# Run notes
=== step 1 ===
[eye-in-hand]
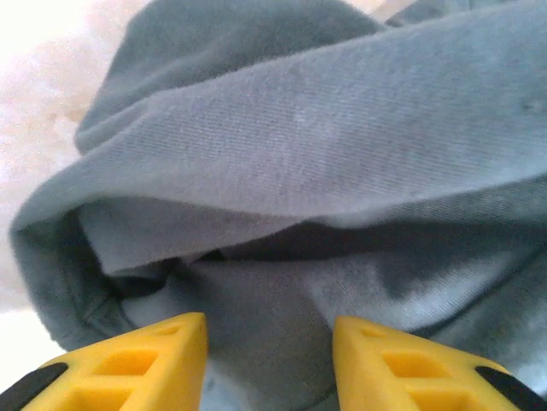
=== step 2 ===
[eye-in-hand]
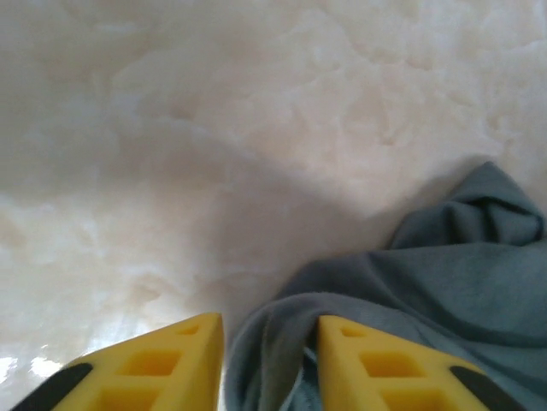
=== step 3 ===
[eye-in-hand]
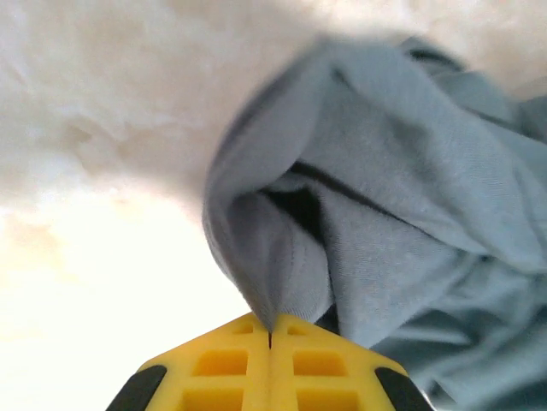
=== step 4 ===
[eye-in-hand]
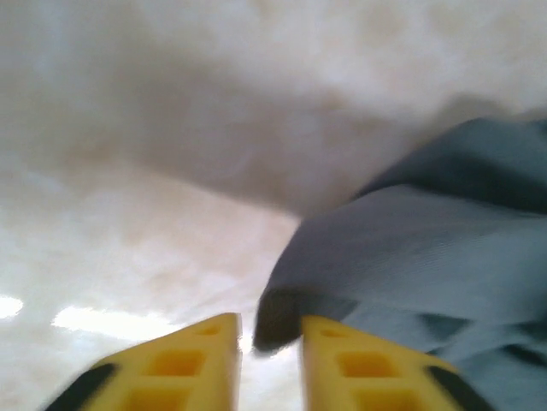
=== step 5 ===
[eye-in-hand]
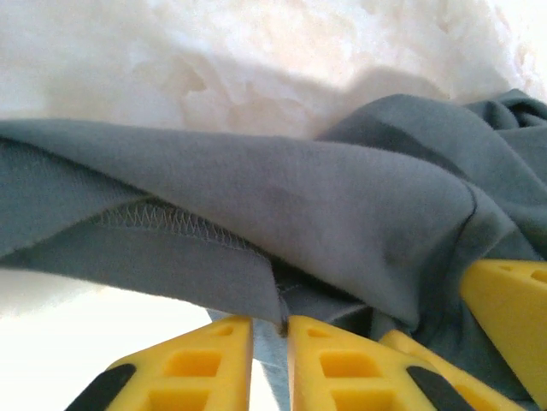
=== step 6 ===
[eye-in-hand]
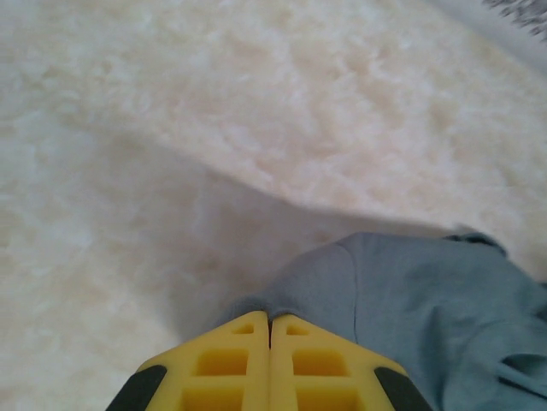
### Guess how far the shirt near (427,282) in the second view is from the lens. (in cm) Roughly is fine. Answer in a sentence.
I'd say 16 cm.

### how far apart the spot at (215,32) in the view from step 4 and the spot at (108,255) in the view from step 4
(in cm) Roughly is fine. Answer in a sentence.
The distance is about 11 cm.

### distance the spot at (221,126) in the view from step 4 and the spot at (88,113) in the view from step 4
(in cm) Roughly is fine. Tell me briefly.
About 5 cm, straight-line.

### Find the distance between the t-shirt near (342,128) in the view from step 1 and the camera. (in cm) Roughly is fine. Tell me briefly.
7 cm or so.

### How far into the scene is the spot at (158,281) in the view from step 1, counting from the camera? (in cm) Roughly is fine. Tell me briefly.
Roughly 11 cm.

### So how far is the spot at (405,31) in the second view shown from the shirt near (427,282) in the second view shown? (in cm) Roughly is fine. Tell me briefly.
About 13 cm.

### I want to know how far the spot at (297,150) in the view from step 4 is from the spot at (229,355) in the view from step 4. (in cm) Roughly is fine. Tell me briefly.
About 12 cm apart.

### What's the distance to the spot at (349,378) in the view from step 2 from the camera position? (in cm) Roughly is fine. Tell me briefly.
Around 6 cm.

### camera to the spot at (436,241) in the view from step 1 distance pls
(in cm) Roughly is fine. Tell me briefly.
Estimated at 9 cm.

